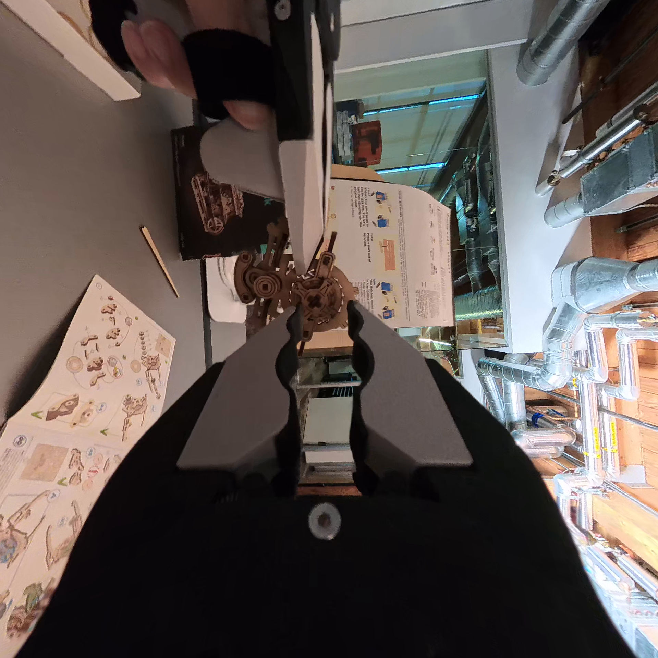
camera to the spot at 511,66 distance pls
Round it.
2.6m
Tell me the distance from the viewpoint to the spot at 470,69. Round it.
2.8m
Compute the depth of the spot at 497,374 in camera coordinates. Round it.
3.0m
What's the depth to the spot at 470,161? Round it.
3.9m
how far away is the spot at 204,202 from the camera in this shot
Round it.
0.4m
Would you say the spot at 128,541 sits under 0.1m away from the camera? Return a boolean.
True
Quick check: how far is the spot at 511,66 from the spot at 128,541? Round it.
4.0m
